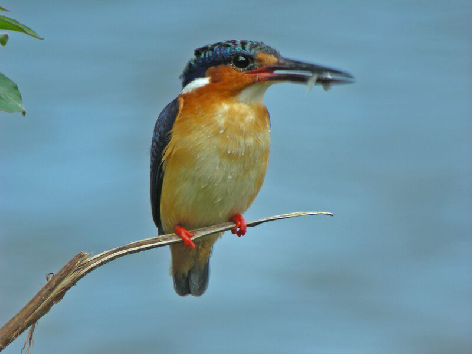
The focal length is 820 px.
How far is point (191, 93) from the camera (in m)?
0.367
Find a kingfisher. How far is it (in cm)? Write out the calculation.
Pixel: (218, 146)
Edges: (175, 291), (258, 43)
Size in the image = sqrt((258 - 175)^2 + (291 - 43)^2) = 262 px
Physical size: about 11.4 cm
Distance = focal length * physical size / size in the image = 820 * 11.4 / 262 = 35.7 cm
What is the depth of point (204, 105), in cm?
35.9
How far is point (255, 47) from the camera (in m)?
0.344
